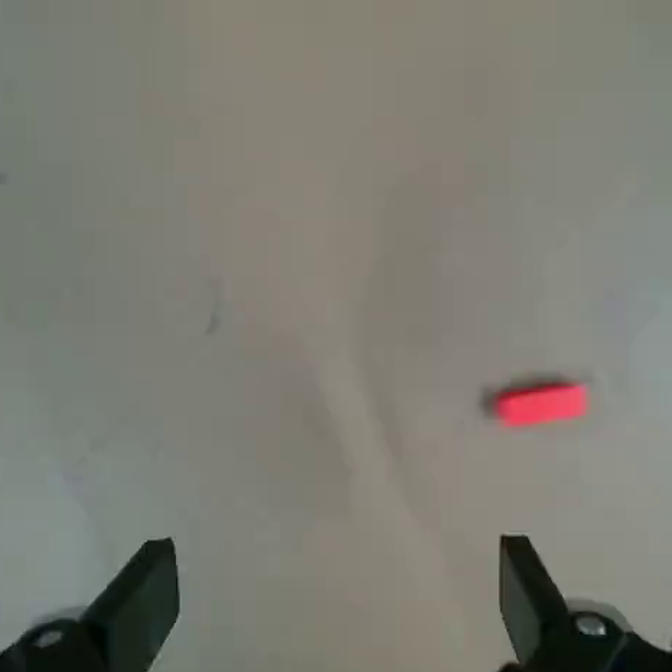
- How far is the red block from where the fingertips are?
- 10.3 centimetres
